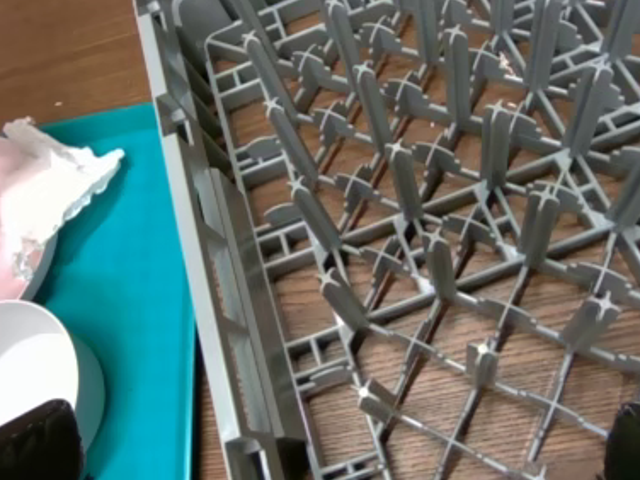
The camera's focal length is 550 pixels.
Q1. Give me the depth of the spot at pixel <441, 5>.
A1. It's about 37.0 cm away.

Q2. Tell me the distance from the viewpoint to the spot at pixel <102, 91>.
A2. Maybe 46.3 cm.

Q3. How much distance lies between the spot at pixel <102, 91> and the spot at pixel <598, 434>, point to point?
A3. Somewhere around 43.3 cm.

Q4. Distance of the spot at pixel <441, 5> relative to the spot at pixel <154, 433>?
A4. About 33.3 cm apart.

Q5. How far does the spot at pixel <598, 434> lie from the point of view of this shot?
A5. I'd estimate 27.3 cm.

